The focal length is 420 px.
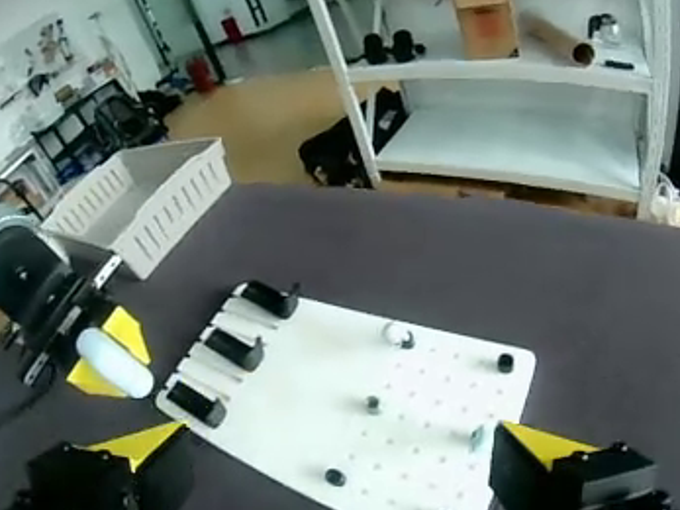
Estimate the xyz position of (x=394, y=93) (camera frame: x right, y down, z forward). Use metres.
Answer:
(0.275, -0.835, 2.008)

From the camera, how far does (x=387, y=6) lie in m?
1.598

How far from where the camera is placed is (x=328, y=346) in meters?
0.342

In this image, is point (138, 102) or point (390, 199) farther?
point (138, 102)

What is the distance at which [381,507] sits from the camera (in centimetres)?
23.1

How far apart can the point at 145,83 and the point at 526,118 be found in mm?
4310

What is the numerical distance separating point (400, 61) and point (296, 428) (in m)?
1.398

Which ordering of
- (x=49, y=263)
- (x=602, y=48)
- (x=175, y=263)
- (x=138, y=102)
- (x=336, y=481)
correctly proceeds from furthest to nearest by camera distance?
(x=138, y=102) > (x=602, y=48) > (x=175, y=263) > (x=49, y=263) > (x=336, y=481)

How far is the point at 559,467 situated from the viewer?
68 millimetres

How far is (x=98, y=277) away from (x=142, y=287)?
0.217 m

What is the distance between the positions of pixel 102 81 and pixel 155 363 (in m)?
4.690

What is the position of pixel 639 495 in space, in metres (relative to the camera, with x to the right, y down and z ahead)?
(0.059, 0.046, 0.055)

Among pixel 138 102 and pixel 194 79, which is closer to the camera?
pixel 138 102

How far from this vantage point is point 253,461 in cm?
28.0

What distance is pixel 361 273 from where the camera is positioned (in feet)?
1.325

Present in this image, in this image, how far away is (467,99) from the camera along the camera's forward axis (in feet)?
5.930

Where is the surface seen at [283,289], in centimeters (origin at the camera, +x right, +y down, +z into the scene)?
(-5.8, 3.5, 42.1)

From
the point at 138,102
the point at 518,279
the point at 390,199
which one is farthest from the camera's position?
the point at 138,102

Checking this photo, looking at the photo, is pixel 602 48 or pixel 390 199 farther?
pixel 602 48

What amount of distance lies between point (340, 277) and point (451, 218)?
5.24 inches

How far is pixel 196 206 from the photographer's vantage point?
58.1cm

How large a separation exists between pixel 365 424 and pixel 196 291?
27.3cm

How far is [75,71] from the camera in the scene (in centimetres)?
350.9
